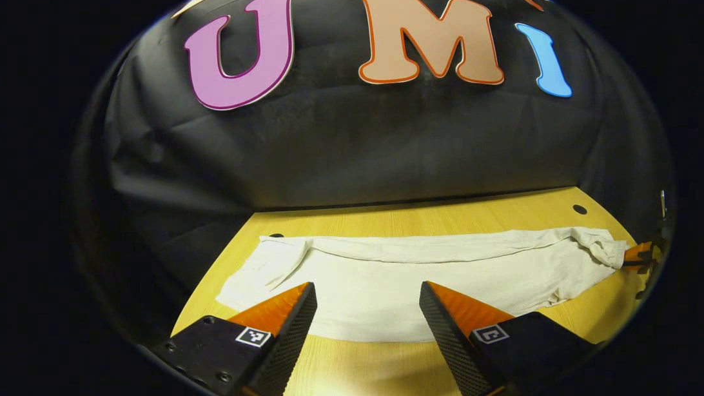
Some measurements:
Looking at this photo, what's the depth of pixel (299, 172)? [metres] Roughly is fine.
0.37 m.
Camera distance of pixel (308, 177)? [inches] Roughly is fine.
15 in.
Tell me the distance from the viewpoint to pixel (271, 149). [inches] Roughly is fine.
13 in.
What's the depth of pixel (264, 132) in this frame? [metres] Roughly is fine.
0.32 m.
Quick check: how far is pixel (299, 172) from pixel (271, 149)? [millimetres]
71 mm.
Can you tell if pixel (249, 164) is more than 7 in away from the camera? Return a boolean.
True
